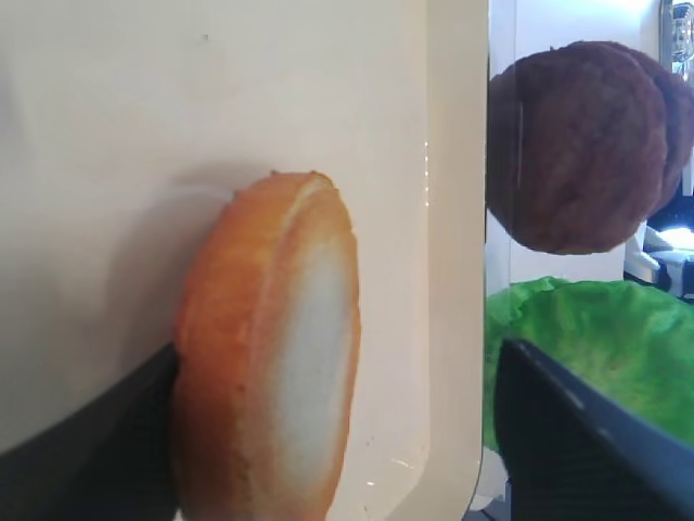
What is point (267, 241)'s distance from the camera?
107 mm

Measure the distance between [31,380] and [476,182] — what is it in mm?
177

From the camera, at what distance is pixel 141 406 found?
0.088m

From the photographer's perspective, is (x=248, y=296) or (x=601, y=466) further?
(x=248, y=296)

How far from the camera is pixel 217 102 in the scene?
14.7 centimetres

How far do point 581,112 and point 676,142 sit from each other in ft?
0.147

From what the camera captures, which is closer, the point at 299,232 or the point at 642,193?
the point at 299,232

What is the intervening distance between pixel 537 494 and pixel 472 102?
0.165 meters

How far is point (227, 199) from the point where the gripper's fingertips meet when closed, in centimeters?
6.1

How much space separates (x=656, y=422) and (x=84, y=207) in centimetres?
27.0

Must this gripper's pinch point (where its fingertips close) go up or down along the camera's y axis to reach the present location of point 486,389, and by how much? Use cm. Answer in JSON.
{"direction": "down", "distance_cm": 4.7}

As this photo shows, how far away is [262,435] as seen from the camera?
10.5 cm

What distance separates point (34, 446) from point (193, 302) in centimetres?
3.6

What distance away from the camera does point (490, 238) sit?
256 millimetres

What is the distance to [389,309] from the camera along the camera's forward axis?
0.225 m

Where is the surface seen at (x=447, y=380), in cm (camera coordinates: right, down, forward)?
(4.7, 6.9, 25.4)

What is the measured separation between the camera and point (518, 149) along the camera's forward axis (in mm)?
244

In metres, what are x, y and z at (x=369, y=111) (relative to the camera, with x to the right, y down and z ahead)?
(0.008, -0.047, 0.200)

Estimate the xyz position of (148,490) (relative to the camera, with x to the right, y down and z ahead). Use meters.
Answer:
(-0.034, 0.042, 0.090)

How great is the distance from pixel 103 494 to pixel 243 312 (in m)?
0.037

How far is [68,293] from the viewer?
4.75 inches

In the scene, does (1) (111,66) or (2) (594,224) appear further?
(2) (594,224)

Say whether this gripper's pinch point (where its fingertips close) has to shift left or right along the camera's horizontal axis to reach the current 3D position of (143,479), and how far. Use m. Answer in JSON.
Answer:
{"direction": "left", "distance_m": 0.035}

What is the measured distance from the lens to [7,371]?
113 millimetres

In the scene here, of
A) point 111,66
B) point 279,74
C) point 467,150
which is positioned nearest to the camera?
point 111,66

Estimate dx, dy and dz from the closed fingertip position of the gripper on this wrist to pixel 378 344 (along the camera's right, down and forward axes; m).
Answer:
(0.012, 0.017, 0.100)

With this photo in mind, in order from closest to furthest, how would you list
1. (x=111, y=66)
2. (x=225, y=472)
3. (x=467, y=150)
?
1. (x=225, y=472)
2. (x=111, y=66)
3. (x=467, y=150)
